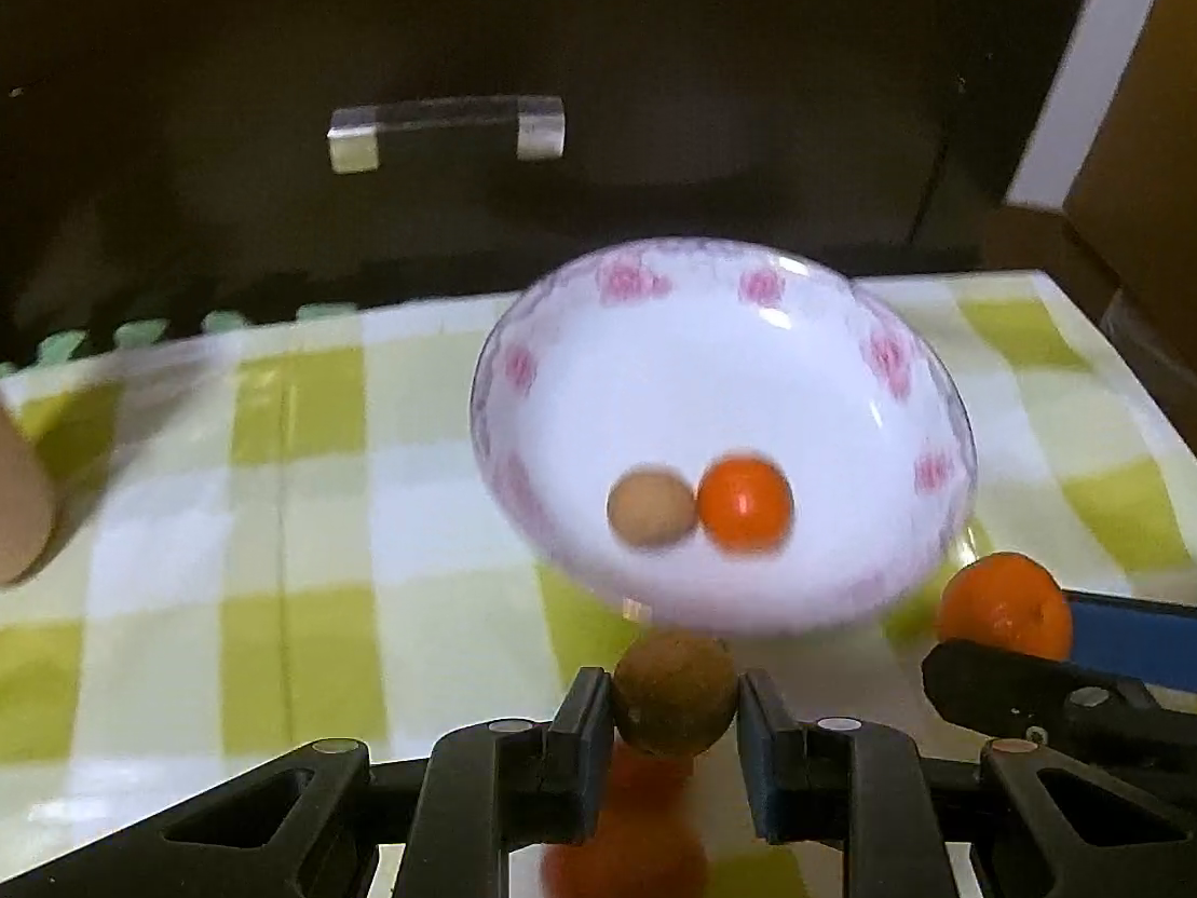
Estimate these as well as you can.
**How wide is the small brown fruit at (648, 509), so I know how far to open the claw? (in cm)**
Best guess: 2.9 centimetres.

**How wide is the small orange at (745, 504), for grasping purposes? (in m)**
My estimate is 0.032 metres.

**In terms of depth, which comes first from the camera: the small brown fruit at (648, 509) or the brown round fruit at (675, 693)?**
The brown round fruit, it seems.

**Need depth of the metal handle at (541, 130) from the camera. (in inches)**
Roughly 10.9 inches from the viewpoint.

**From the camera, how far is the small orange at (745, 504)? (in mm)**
It's 260 millimetres away.

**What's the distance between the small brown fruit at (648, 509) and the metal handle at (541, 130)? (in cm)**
It's about 14.9 centimetres.

